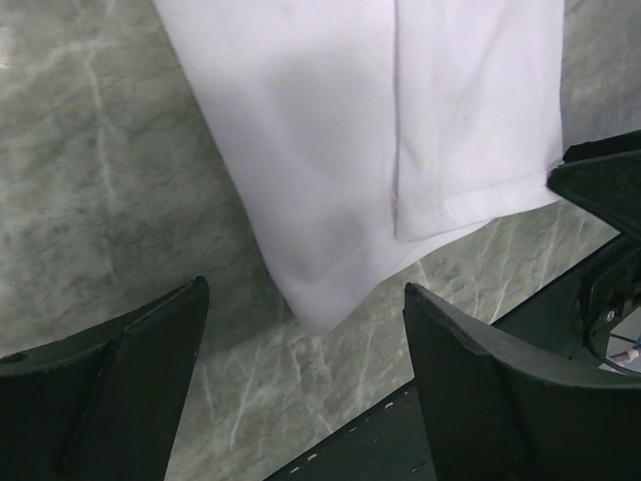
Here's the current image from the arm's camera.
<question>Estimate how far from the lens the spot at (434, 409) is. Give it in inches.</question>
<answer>approximately 4.3 in</answer>
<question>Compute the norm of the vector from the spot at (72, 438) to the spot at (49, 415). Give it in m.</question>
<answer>approximately 0.009 m</answer>
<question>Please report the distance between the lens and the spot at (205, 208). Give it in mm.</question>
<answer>approximately 145 mm</answer>
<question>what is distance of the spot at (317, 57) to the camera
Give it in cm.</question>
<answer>approximately 15.2 cm</answer>
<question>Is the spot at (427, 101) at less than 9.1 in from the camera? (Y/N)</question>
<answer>Y</answer>
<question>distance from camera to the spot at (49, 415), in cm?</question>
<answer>approximately 6.5 cm</answer>
